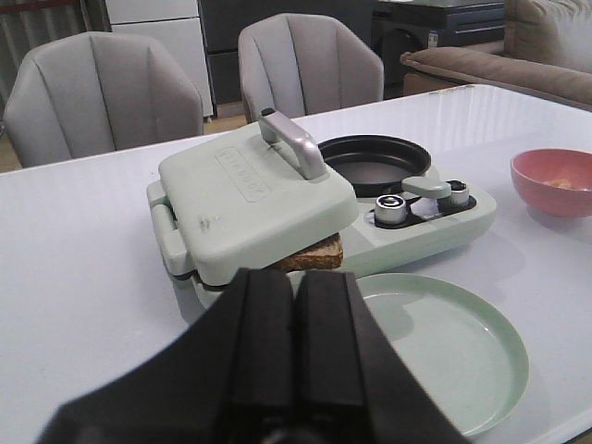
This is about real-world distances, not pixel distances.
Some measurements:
- distance from point (x=93, y=405) to point (x=413, y=28): 93in
- point (x=178, y=192) range from camera: 19in
- nearer item, point (x=319, y=100) vs point (x=93, y=405): Point (x=93, y=405)
- point (x=225, y=205) distance from viewpoint: 18in
